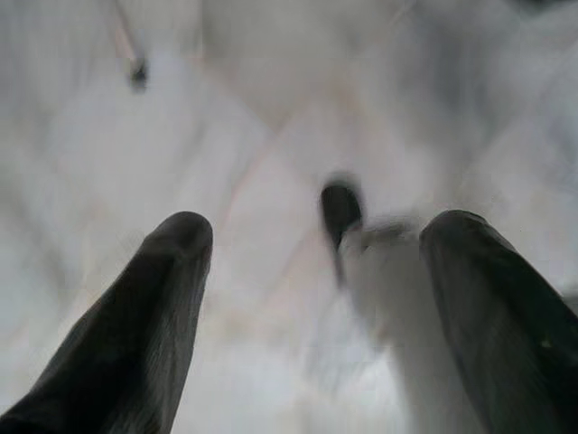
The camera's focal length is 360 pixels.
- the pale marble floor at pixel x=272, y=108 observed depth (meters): 0.60
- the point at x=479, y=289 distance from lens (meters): 0.07
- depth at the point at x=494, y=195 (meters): 0.62
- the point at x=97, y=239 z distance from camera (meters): 0.63
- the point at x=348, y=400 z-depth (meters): 0.64
